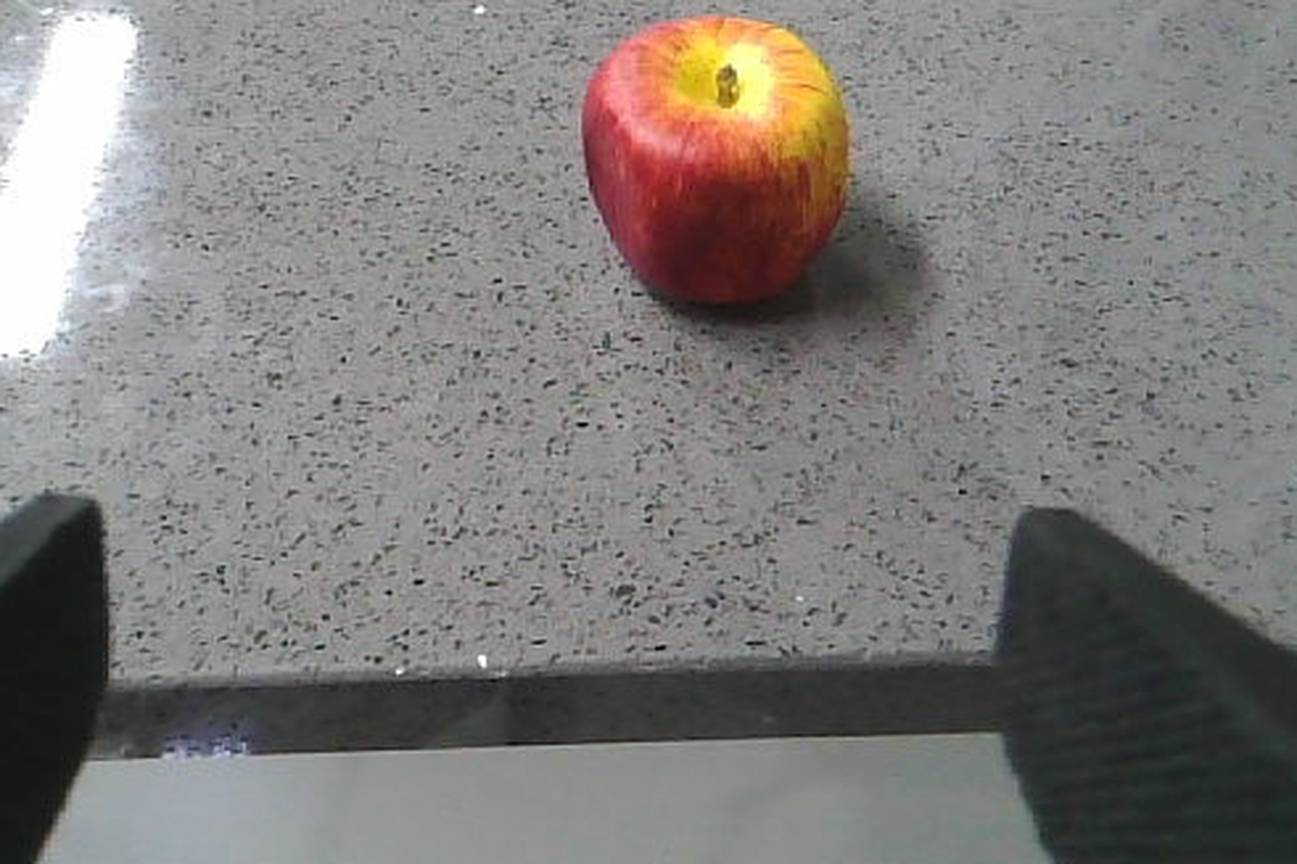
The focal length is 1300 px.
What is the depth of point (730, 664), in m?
0.289
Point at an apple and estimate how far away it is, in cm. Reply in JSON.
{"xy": [711, 120], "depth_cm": 31.9}
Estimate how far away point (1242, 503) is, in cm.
32.2
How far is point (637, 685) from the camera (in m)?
0.291
